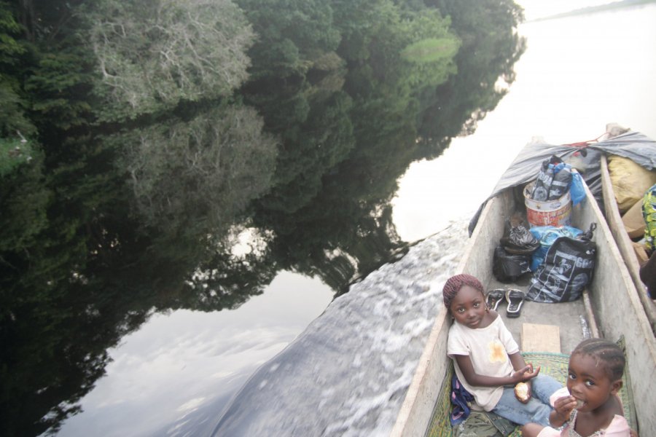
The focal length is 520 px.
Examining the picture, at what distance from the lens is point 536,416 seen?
3520mm

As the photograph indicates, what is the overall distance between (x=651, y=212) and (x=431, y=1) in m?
46.2

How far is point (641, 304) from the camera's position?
3.62 m

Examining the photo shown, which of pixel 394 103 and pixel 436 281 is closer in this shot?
pixel 436 281

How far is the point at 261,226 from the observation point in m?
11.3

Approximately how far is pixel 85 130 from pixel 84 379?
14.6m

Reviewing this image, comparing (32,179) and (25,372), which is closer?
(25,372)

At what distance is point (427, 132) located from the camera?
19875mm

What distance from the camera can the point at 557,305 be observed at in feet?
17.1

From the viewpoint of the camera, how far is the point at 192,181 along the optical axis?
1312 cm

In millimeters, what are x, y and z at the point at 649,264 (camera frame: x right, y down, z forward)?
(2311, 332, 3707)

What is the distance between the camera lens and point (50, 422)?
5.82 metres

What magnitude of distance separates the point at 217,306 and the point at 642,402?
6387 mm

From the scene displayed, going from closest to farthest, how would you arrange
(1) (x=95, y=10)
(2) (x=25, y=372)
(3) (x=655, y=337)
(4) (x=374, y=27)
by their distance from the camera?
(3) (x=655, y=337) < (2) (x=25, y=372) < (1) (x=95, y=10) < (4) (x=374, y=27)

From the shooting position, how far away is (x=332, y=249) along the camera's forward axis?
32.8 ft

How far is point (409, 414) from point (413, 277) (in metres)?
5.09

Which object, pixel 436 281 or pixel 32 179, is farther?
pixel 32 179

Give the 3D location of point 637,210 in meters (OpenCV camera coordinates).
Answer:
(3.57, -0.09, 5.95)

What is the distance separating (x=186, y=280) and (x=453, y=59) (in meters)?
34.1

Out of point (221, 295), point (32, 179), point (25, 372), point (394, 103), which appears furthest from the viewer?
point (394, 103)

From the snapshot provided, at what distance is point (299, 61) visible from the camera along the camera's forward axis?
27219 millimetres

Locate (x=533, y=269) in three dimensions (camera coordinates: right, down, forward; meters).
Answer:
(2.33, 0.57, 5.84)

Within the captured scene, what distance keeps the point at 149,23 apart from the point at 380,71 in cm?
1794
